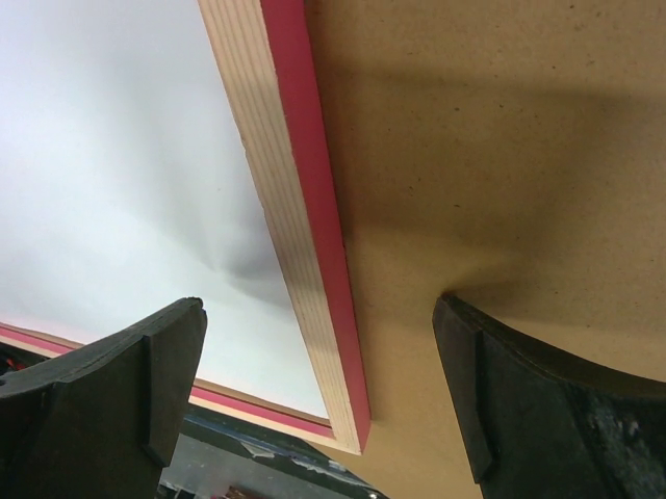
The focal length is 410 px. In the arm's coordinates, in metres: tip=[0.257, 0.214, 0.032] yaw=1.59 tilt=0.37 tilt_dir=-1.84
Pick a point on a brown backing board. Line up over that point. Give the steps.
Brown backing board: at (500, 156)
Going straight down, the gripper lands at: (319, 305)
Error right in the picture ~ 0.046 m
Error up in the picture ~ 0.062 m
Picture right, in the arm's axes = (cos(yaw), sin(yaw)) = (cos(1.59), sin(1.59)) = (-0.019, 1.000)
Picture up, in the arm's axes = (-sin(yaw), cos(yaw)) = (-1.000, -0.019)
Move = error right * picture right + error up * picture up = 0.046 * (-0.019, 1.000) + 0.062 * (-1.000, -0.019) = (-0.063, 0.045) m
New position = tip + move = (0.257, 0.214) + (-0.063, 0.045) = (0.194, 0.259) m
Distance to move = sqrt((-0.063)**2 + 0.045**2) = 0.077 m
Lined up to begin with (within 0.02 m)? 0.077 >= 0.02, so no
